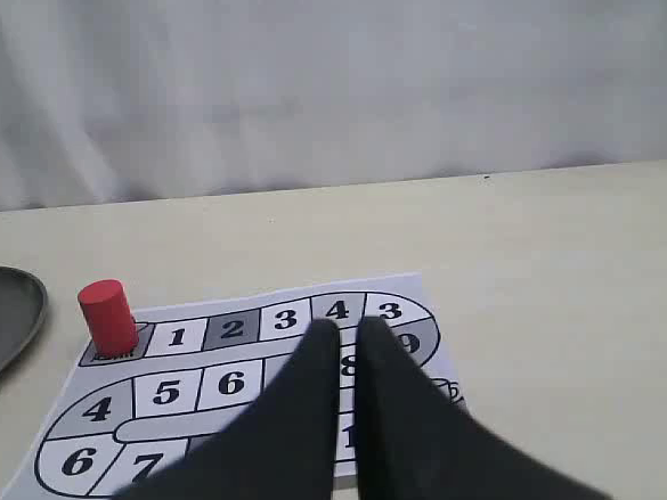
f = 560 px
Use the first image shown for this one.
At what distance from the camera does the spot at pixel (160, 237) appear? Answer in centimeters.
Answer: 64.5 cm
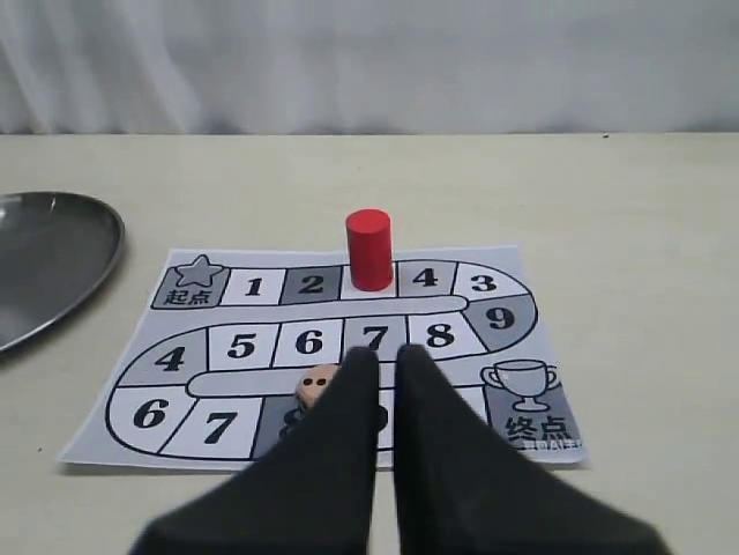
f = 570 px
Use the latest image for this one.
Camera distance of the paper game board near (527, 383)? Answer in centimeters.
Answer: 35.5 cm
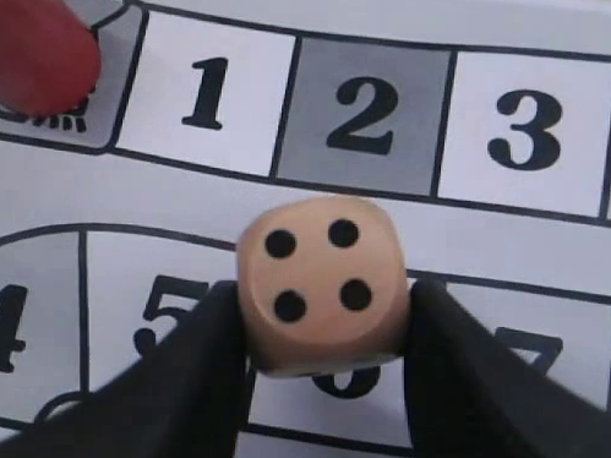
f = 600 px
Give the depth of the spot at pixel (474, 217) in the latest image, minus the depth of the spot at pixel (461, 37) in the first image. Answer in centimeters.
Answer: -46.0 cm
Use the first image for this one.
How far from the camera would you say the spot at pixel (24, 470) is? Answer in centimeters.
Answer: 37.0 cm
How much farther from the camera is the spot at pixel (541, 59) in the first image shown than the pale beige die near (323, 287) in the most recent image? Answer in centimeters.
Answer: 53.1 cm
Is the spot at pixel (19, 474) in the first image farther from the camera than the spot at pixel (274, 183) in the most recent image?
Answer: yes
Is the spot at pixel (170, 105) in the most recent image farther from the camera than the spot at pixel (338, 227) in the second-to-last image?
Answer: no
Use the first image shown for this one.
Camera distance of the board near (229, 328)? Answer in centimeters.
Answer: 48.1 cm
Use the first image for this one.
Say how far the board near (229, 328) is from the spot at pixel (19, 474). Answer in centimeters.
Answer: 17.7 cm
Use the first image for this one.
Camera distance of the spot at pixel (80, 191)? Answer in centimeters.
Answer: 74.5 cm
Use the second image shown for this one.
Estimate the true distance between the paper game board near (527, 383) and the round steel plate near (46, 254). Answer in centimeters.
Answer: 41.8 cm
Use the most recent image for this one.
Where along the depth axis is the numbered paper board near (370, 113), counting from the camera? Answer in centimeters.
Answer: 17.3 cm
